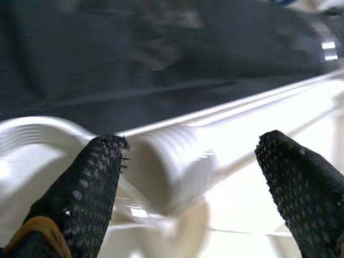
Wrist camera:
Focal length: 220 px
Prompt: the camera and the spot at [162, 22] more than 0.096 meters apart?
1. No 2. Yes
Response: 2.

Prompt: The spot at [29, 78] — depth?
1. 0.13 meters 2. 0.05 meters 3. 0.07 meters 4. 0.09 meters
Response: 1.

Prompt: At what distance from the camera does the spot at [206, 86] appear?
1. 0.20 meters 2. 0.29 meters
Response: 1.

